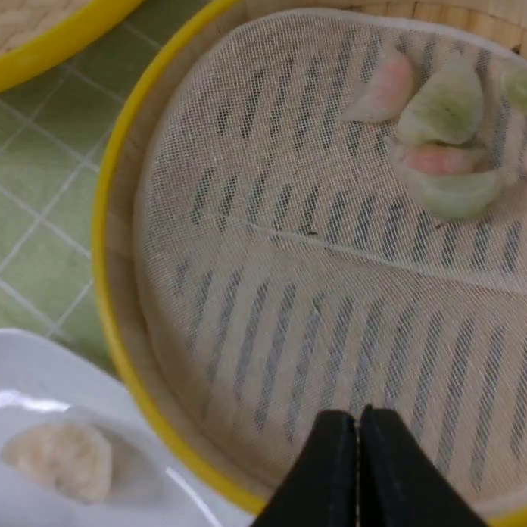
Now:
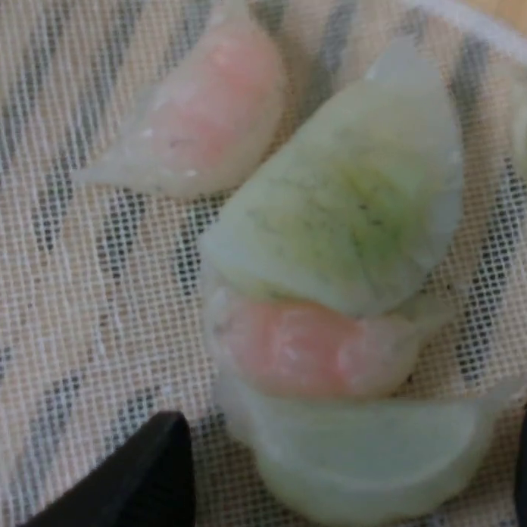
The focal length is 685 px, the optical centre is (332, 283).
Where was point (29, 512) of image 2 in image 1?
[335, 237]
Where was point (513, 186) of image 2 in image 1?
[504, 104]
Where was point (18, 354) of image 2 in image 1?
[323, 184]
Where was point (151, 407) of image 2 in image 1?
[375, 199]
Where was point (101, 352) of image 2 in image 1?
[354, 181]
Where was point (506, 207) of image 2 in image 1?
[502, 112]
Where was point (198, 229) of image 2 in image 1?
[383, 135]
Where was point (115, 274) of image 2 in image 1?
[354, 154]
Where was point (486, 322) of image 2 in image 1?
[499, 156]
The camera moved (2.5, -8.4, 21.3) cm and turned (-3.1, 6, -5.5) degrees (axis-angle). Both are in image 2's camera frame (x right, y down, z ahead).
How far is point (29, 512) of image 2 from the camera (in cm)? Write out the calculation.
In image 1: (335, 237)
Lens distortion: small
Corrected for the turn = (335, 237) rotated by (3.1, -6, 5.5) degrees = (269, 196)
Disparity in y = 196 − 512 = -316 px
Pixels from centre = 196 − 283 = -87 px
Depth = (focal length × move down − pixels from centre × move ahead) ÷ disparity = (685 × (-8.4) − (-87) × 21.3) ÷ (-316) = (-5754 − (-1853.1)) ÷ (-316) = -3900.9 ÷ (-316) = 12.3 cm
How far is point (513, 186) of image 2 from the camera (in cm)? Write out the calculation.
In image 1: (504, 104)
Lens distortion: small
Corrected for the turn = (504, 104) rotated by (3.1, -6, 5.5) degrees = (449, 82)
Disparity in y = 82 − 186 = -104 px
Pixels from centre = 82 − 283 = -201 px
Depth = (focal length × move down − pixels from centre × move ahead) ÷ disparity = (685 × (-8.4) − (-201) × 21.3) ÷ (-104) = (-5754 − (-4281.3)) ÷ (-104) = -1472.7 ÷ (-104) = 14.2 cm
